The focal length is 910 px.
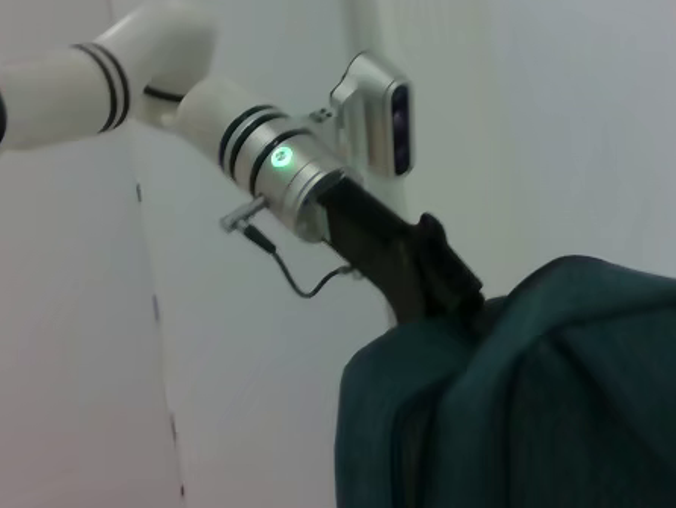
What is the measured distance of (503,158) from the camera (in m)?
1.067

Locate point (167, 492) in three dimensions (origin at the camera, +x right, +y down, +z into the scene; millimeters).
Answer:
(-265, 371, 1474)

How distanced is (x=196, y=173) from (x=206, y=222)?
0.257 feet

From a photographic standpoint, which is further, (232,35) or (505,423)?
(232,35)

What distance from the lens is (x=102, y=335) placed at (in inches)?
57.69

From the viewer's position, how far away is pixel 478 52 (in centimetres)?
108.7

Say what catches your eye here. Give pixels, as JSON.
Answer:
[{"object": "bag", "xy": [597, 443]}]

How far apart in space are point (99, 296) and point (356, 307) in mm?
403

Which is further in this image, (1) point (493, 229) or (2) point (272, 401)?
(2) point (272, 401)

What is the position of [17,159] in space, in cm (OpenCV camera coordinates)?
(-49.3, -14.6, 144.5)

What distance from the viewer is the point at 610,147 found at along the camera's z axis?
0.879 m

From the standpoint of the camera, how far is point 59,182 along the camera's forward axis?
1457mm

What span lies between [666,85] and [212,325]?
34.23 inches

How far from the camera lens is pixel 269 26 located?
4.712ft

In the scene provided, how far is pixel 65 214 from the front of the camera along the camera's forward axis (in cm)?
145.9

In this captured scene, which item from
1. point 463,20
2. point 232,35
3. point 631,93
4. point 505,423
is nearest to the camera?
point 505,423

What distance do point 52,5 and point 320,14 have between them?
0.413 m

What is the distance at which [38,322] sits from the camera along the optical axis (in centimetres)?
144.7
